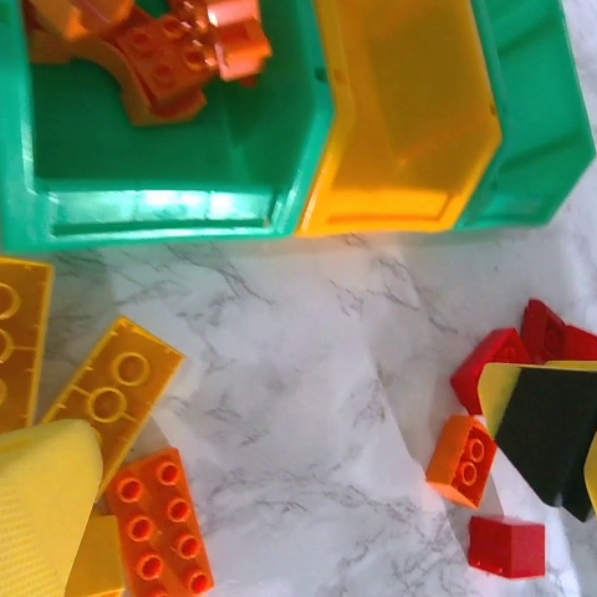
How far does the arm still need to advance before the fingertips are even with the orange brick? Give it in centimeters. Approximately 5.6 centimetres.
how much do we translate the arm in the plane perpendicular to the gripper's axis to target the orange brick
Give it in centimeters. Left by 7.3 centimetres and down by 11.3 centimetres.
